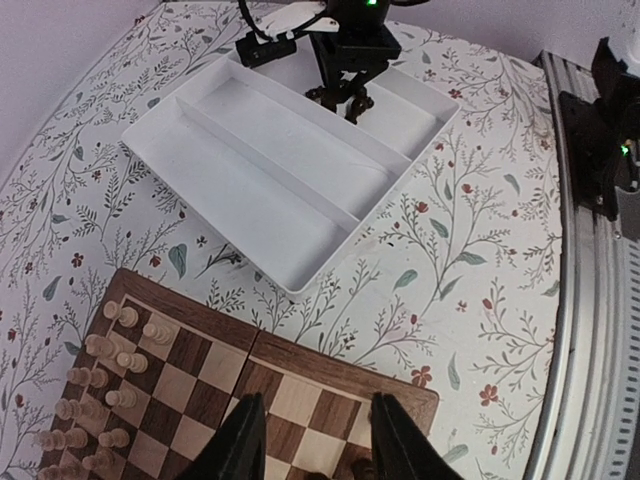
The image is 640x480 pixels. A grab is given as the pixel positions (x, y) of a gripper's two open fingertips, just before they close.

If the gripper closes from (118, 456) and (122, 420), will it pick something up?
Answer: Yes

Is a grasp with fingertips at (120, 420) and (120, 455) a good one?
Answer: Yes

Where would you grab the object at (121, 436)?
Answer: [[117, 420], [120, 455]]

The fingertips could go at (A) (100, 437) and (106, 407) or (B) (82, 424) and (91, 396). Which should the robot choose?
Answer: B

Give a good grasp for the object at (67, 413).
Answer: [[84, 430], [86, 388]]

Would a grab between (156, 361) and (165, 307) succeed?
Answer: Yes

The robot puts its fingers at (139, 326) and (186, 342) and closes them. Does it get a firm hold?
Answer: Yes

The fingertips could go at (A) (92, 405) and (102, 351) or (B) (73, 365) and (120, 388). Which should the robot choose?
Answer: B

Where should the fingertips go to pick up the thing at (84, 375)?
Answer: [[74, 364], [119, 391]]

